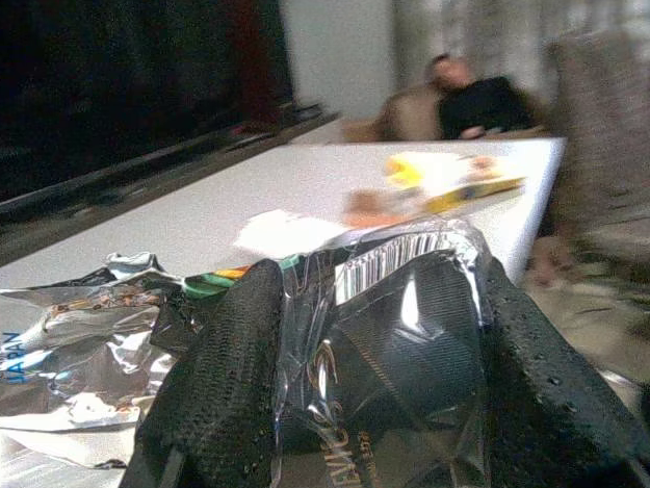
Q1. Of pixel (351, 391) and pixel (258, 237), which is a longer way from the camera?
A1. pixel (258, 237)

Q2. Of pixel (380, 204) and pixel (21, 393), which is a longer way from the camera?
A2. pixel (380, 204)

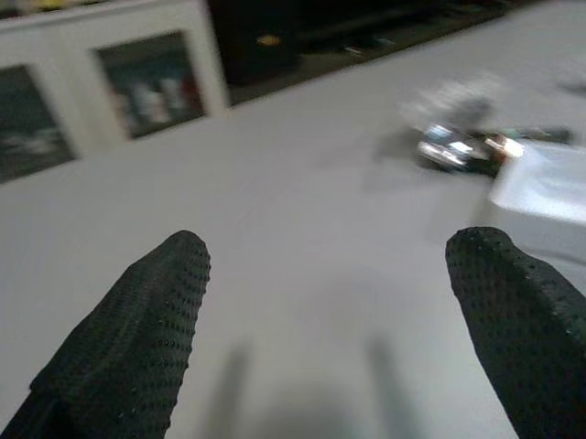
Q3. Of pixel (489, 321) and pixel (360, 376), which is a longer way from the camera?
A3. pixel (360, 376)

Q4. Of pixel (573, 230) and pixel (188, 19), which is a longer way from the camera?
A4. pixel (188, 19)

